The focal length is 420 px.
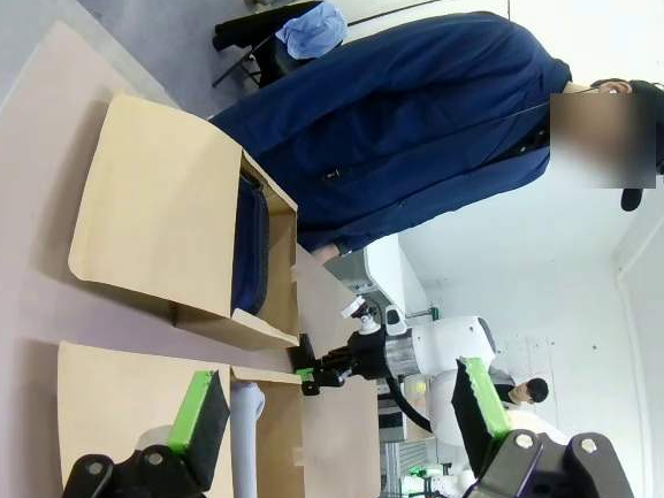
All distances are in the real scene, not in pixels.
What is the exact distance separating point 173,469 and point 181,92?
2111mm

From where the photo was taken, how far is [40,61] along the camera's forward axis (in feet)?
1.098

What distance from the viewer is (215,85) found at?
7.236ft

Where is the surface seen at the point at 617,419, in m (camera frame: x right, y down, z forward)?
(2.434, 1.432, 2.749)

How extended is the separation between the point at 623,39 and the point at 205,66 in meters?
2.718

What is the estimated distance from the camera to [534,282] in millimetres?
3834

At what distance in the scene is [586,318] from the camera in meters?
3.393

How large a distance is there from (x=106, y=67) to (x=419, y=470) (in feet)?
8.653

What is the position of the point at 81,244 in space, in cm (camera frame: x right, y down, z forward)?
(-22.6, -0.5, 33.0)

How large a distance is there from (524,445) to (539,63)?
0.748 meters

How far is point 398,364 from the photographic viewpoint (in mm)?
679

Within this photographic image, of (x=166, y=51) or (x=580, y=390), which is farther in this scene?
(x=580, y=390)

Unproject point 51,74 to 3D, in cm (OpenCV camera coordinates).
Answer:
(-30.2, -19.1, 35.0)

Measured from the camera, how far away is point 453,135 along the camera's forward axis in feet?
2.369

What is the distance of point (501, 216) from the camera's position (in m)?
3.451

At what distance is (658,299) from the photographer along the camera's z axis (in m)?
2.770

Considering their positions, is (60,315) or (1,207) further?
(60,315)

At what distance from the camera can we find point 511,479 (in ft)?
0.257

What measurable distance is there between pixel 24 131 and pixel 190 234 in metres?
0.213

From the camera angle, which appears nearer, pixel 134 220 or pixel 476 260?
pixel 134 220

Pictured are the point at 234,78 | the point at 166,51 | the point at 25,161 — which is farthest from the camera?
the point at 234,78

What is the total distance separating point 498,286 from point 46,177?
4.154 meters

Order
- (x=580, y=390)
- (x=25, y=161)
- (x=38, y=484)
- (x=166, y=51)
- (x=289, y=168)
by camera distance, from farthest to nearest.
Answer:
(x=580, y=390) > (x=166, y=51) > (x=289, y=168) > (x=25, y=161) > (x=38, y=484)
